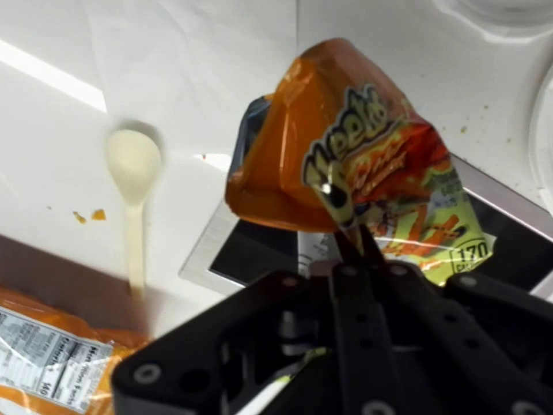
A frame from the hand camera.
Estimate, in the real 3D scene, the distance from the point at (295, 47) to the point at (3, 112). 7.5 inches.
distance from camera to the spoon at (133, 173)? 11.3 inches.
What's the camera depth reading for the point at (438, 197)? 6.0 inches.
How far does the point at (295, 47) lie from the point of view of this shot? 10.2 inches.
In terms of depth, which comes first from the camera: the point at (211, 329) or the point at (77, 298)? The point at (211, 329).
Find the distance between the point at (3, 112) and the camera. 10.6 inches.
